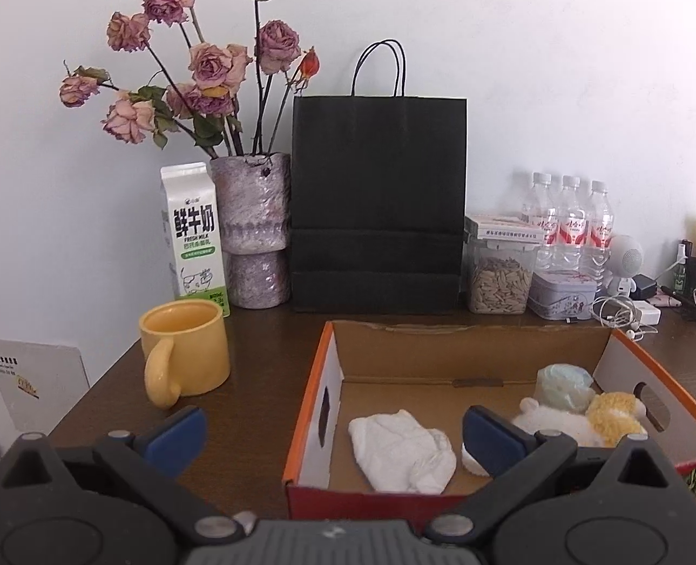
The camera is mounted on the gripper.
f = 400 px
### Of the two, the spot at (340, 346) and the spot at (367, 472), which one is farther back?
spot at (340, 346)

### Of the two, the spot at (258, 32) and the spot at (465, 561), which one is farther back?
spot at (258, 32)

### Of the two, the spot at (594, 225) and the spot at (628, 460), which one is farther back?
spot at (594, 225)

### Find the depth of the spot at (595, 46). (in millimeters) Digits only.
564

